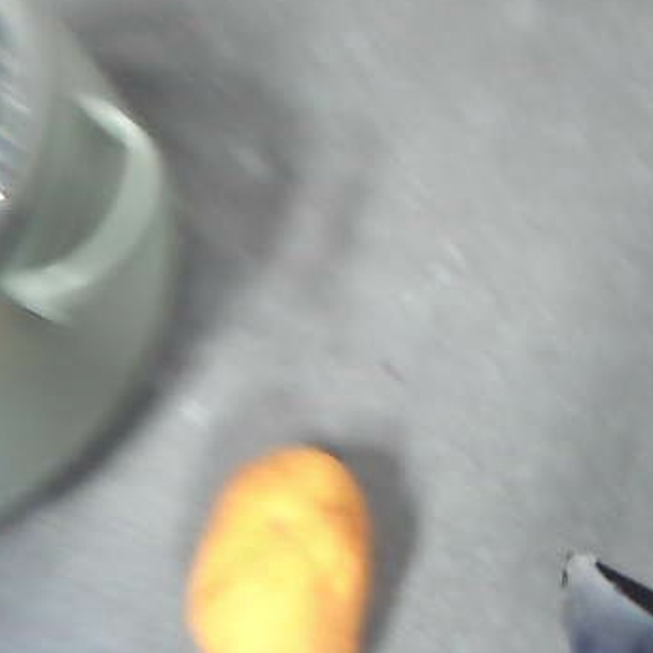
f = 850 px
the potato left/right from fingers: 0.005 m right
gripper approach distance the potato: 0.133 m
the potato height off gripper centerline, wrist view: 0.086 m down
